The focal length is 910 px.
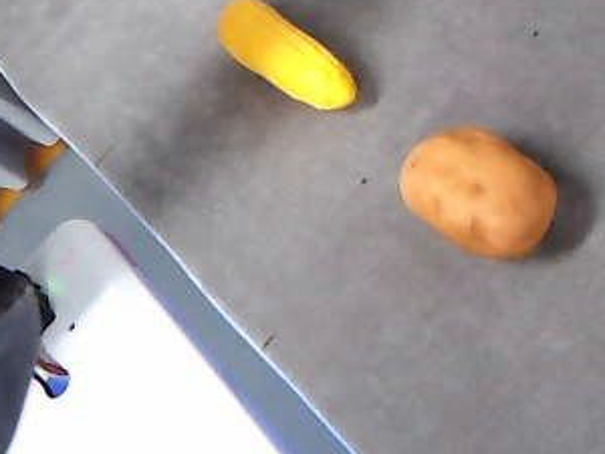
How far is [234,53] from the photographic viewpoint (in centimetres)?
62.7

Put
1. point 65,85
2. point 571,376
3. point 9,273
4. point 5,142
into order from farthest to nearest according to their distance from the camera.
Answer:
point 5,142 > point 65,85 > point 9,273 > point 571,376

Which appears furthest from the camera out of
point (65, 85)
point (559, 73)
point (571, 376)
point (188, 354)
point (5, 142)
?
point (5, 142)

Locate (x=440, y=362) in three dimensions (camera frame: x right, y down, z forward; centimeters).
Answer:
(7.4, 7.2, 49.5)

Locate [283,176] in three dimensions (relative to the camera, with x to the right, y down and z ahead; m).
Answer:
(-0.013, -0.033, 0.596)

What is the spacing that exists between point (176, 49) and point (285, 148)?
0.491 ft

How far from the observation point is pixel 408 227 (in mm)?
535

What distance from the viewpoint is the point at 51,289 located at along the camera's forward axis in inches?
25.87

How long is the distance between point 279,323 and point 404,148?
0.429 ft

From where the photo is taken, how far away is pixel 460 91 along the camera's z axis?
553 millimetres

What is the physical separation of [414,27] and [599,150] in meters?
0.16

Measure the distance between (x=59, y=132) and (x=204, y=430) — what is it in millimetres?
288

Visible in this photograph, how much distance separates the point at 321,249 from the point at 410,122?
3.81 inches

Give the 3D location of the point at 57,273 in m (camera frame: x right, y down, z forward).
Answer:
(-0.172, 0.031, 0.661)

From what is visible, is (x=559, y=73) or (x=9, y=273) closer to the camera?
(x=559, y=73)

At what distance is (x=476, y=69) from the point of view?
1.814ft

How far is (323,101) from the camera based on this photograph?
22.68 inches

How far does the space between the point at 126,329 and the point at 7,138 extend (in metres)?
1.34

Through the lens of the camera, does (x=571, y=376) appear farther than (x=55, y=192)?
No

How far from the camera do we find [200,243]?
1.994 feet

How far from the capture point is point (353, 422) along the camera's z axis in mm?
506

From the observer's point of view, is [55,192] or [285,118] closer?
[285,118]

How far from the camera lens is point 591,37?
522mm
